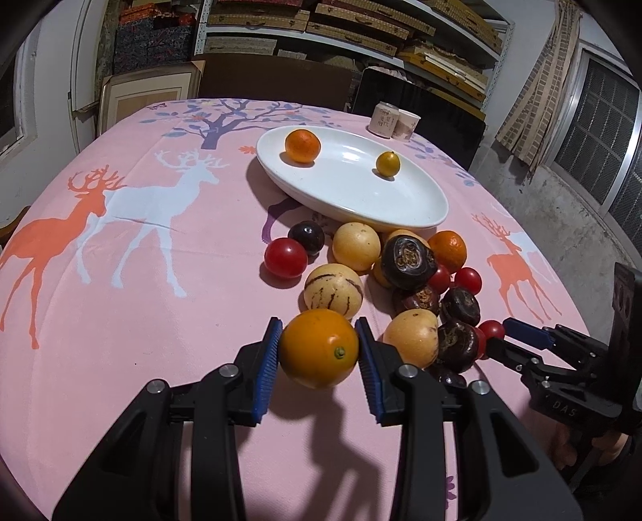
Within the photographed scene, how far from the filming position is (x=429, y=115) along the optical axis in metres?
1.225

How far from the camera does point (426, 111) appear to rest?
3.949 ft

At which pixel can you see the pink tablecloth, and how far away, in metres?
(120, 320), 0.121 metres

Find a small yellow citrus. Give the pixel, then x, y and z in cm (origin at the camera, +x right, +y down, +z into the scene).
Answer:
[387,163], at (10.5, -14.9, 33.6)

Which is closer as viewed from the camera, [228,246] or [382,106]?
[228,246]

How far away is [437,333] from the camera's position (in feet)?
0.459

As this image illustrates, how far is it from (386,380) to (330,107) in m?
1.485

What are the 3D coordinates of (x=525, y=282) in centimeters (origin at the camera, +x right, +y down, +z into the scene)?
(32.3, 2.8, 28.1)

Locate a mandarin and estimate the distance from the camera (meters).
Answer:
[302,146], 0.283 meters

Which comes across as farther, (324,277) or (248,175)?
(248,175)

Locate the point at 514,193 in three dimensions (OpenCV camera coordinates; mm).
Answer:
(1319, -472, 1214)

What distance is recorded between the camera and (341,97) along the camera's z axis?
46.62 inches

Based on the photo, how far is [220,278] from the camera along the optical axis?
17.0 cm

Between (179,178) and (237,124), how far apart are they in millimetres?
228

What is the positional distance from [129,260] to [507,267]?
456 mm

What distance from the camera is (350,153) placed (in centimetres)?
37.8

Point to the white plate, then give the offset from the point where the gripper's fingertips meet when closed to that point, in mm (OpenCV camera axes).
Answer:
[401, 209], offset (107, -105, 165)

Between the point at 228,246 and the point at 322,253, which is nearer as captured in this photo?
the point at 228,246

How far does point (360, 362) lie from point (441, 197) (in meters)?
0.283

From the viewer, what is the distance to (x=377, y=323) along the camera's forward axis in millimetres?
178

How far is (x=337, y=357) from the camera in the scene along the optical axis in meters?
0.095
